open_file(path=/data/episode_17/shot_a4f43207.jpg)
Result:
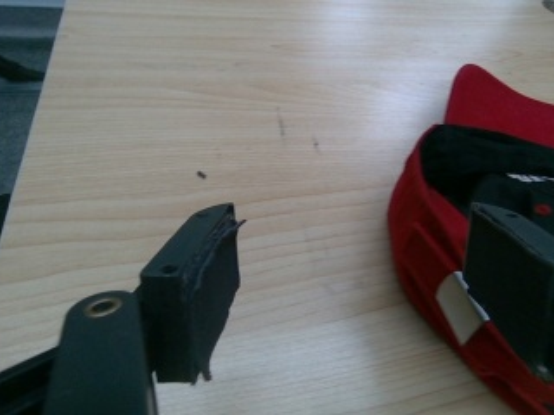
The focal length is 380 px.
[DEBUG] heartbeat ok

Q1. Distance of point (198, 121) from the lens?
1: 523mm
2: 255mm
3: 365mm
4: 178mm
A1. 2

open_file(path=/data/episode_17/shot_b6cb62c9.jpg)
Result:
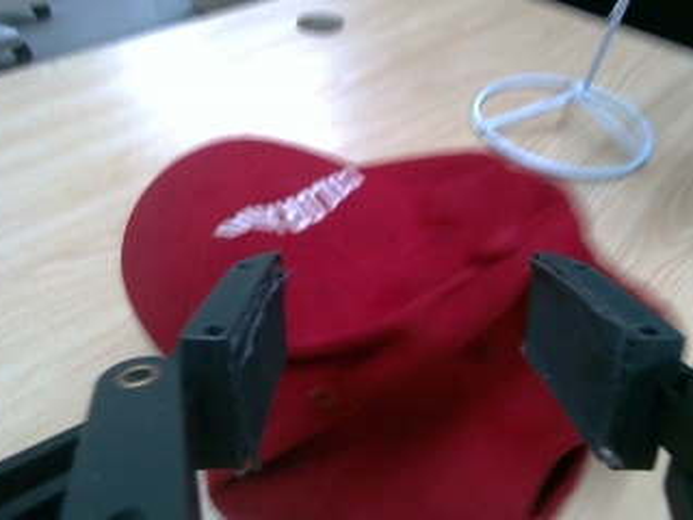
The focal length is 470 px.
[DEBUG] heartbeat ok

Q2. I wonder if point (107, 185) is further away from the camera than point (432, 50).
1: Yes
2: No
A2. 2

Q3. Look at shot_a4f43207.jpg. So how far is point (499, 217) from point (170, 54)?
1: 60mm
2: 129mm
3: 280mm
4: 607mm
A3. 3

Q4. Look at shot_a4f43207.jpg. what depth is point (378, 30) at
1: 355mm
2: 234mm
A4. 1

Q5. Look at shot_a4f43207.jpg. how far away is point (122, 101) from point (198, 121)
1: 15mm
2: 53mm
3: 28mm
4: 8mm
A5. 2

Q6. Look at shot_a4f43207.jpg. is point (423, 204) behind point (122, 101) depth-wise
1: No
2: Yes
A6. 1

